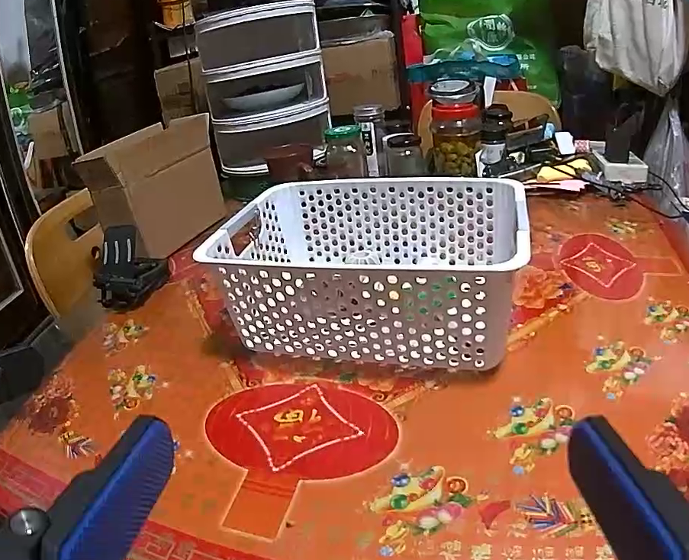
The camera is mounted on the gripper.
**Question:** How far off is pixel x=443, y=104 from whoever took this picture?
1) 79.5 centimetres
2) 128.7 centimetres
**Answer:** 1)

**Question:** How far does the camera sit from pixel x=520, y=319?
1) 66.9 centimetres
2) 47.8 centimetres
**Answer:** 2)

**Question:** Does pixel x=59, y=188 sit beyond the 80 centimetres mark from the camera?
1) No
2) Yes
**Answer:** 2)

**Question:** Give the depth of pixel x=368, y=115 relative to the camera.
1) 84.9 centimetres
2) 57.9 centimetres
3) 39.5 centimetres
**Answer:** 1)

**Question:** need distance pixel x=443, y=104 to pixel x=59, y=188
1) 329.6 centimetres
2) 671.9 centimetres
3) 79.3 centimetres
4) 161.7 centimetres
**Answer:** 4)

